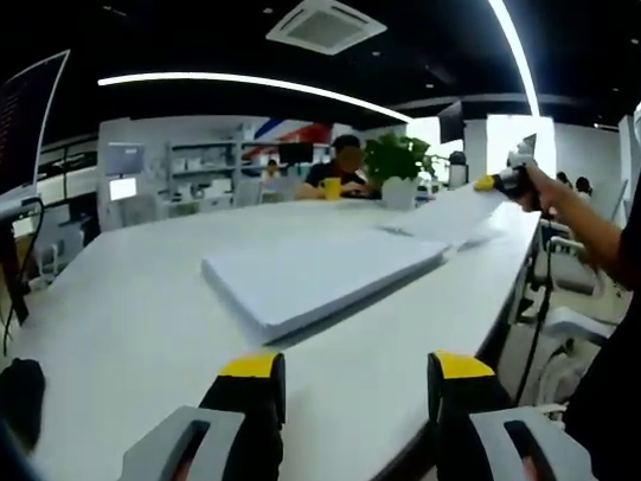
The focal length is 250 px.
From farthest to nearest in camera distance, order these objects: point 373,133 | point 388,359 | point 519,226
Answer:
point 373,133, point 519,226, point 388,359

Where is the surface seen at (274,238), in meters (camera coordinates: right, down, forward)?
(-0.096, -0.004, 0.516)

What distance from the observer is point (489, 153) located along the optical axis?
176.37 inches

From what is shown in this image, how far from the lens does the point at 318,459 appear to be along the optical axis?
0.082m

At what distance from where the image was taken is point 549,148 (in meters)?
3.279

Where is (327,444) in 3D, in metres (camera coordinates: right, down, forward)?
(0.000, 0.097, 0.090)

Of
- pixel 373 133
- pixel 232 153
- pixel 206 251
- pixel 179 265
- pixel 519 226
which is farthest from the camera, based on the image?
pixel 373 133

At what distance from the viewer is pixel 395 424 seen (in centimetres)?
9.7

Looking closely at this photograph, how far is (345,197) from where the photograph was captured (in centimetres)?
146.2

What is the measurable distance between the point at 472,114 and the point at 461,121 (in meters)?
4.287

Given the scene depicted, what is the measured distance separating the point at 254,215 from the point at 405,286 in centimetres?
75.3

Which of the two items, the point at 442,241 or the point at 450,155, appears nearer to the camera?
the point at 442,241

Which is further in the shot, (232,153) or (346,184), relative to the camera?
(232,153)

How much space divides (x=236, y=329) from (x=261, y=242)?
306 mm

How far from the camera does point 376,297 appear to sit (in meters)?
0.242

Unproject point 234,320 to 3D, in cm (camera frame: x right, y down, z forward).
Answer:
(-8.0, 7.1, 20.9)

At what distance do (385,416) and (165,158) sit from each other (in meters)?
5.631

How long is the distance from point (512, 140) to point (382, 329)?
19.807 feet

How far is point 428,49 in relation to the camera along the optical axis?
2.646 meters

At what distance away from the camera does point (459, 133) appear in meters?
1.806

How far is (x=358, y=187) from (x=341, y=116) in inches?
210.48

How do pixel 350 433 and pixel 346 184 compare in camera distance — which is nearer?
pixel 350 433

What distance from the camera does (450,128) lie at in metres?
1.968
